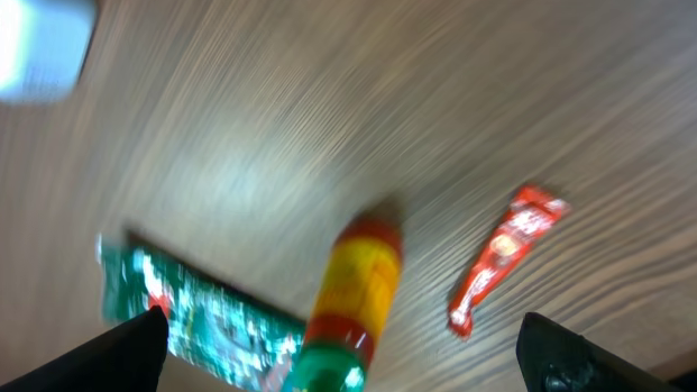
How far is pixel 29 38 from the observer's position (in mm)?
269

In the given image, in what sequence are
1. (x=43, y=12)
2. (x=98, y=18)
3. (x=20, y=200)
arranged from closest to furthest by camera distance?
1. (x=43, y=12)
2. (x=98, y=18)
3. (x=20, y=200)

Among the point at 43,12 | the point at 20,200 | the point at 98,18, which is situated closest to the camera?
the point at 43,12

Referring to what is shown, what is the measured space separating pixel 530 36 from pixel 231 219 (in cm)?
29.8

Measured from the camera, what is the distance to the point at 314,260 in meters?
0.36

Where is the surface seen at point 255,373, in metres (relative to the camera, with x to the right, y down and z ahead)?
(-0.108, 0.206, 0.419)

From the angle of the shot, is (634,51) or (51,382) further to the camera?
(634,51)

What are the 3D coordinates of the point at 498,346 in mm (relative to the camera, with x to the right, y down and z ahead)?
(145, 145, 352)

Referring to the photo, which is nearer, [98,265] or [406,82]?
[406,82]

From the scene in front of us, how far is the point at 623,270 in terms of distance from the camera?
0.966 feet

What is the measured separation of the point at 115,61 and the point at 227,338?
1.003ft

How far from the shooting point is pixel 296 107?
0.989ft

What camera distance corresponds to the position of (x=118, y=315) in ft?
1.46

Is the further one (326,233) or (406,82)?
(326,233)

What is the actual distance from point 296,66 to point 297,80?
0.034ft

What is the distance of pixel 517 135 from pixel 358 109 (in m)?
0.12

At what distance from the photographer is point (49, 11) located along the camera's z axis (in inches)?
10.65

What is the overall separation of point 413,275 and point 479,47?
7.91 inches

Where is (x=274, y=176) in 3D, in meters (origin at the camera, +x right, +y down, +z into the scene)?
(-0.068, -0.018, 0.333)

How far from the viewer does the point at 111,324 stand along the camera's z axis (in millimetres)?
478

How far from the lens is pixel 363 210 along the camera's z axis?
0.33m

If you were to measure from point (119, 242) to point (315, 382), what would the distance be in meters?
0.33

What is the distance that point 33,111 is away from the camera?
0.36m
